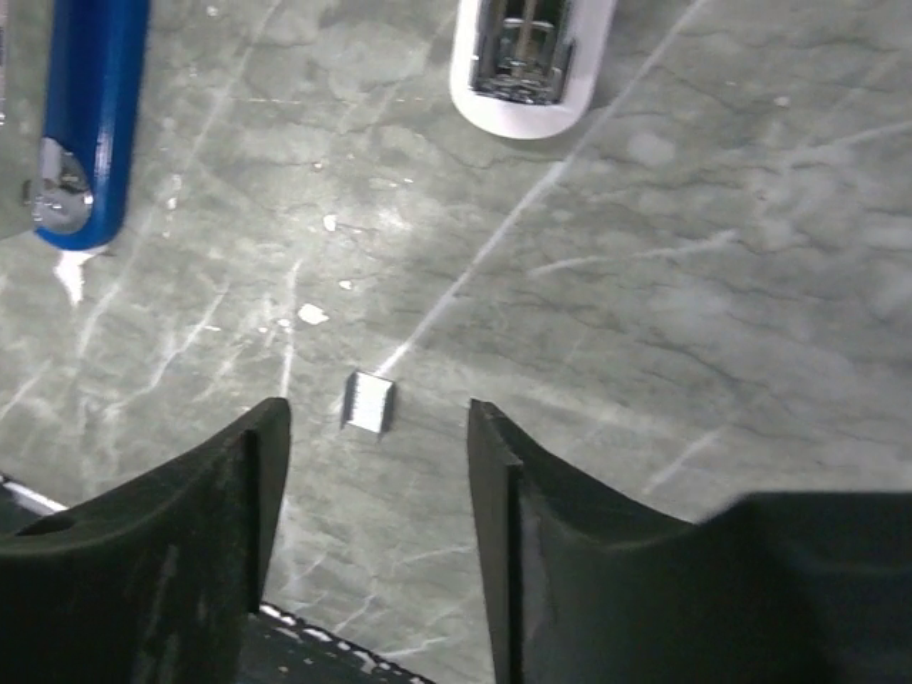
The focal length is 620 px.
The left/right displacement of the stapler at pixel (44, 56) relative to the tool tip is 79 millimeters left.
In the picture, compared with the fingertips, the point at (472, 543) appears lower.
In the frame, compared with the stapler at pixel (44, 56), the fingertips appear lower.
